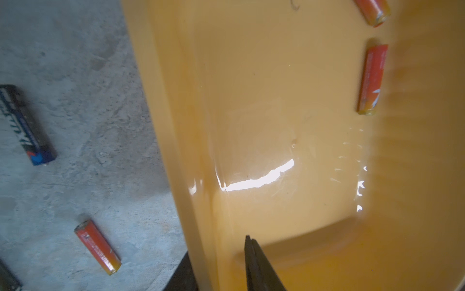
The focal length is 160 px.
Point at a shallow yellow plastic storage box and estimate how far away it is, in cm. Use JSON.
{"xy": [343, 187], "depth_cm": 14.3}
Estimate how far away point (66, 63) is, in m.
0.090
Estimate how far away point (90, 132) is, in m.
0.102
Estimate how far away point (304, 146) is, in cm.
12.6
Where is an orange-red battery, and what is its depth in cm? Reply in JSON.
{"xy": [86, 230], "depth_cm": 11.6}
